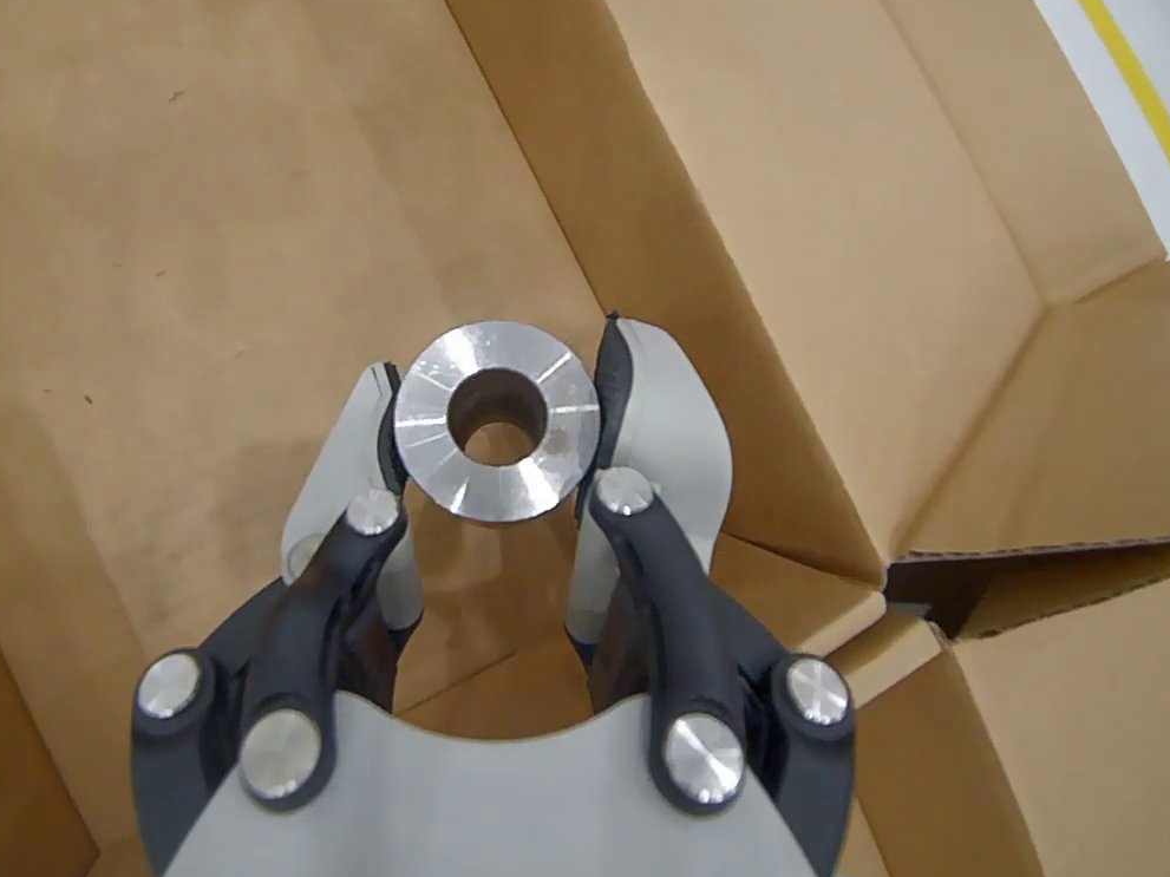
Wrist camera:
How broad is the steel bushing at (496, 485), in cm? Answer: 4.0cm
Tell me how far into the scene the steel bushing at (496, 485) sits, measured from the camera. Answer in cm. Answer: 10.7cm
